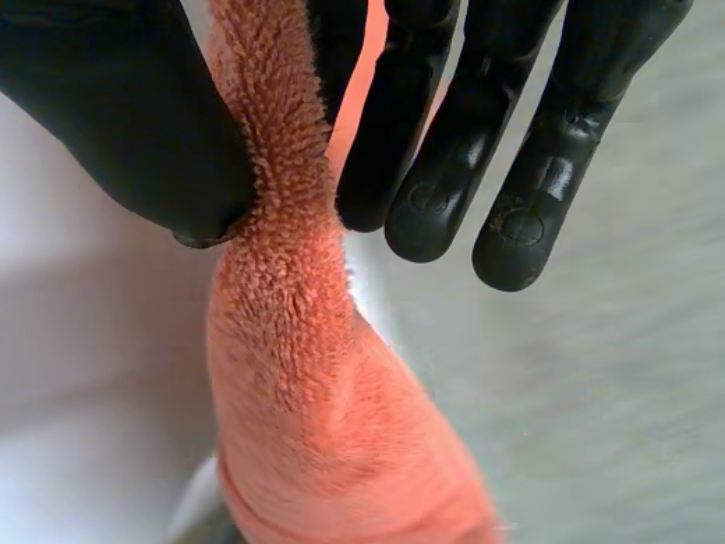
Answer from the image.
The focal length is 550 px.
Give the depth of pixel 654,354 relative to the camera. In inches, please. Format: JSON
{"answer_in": 22.7}
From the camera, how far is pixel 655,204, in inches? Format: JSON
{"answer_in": 22.2}
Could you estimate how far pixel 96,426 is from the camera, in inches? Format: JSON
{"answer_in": 11.7}
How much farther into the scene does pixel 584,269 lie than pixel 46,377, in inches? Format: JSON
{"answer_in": 12.2}
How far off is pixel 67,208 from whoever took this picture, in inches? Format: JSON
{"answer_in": 13.1}
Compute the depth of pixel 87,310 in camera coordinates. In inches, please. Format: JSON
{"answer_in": 12.6}
